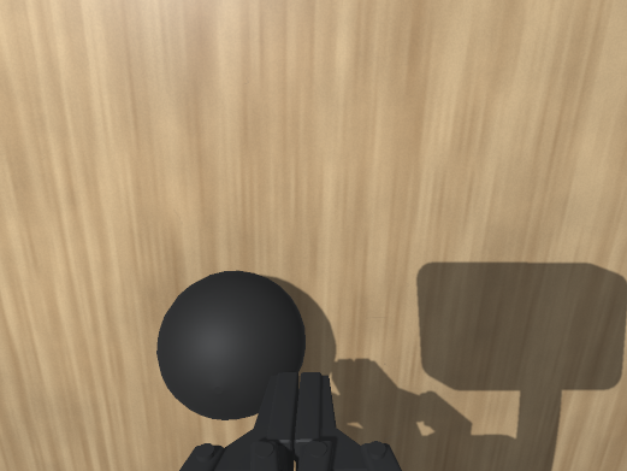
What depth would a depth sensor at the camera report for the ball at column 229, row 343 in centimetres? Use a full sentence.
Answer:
Looking through the camera, the ball at column 229, row 343 is about 14.0 cm away.
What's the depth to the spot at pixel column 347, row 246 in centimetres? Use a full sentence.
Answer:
The spot at pixel column 347, row 246 sits 18.5 cm from the camera.
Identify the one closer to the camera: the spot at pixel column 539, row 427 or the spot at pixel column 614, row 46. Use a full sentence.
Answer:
From the camera's viewpoint, the closer of the spot at pixel column 539, row 427 and the spot at pixel column 614, row 46 is the spot at pixel column 614, row 46.
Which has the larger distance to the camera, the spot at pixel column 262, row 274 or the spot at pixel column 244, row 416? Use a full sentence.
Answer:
Between the spot at pixel column 262, row 274 and the spot at pixel column 244, row 416, the object deeper in the scene is the spot at pixel column 262, row 274.
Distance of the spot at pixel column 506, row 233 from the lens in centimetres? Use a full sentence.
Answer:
The spot at pixel column 506, row 233 sits 18.2 cm from the camera.
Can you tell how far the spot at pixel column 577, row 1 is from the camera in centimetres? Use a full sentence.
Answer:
From the lens, the spot at pixel column 577, row 1 is about 15.3 cm away.
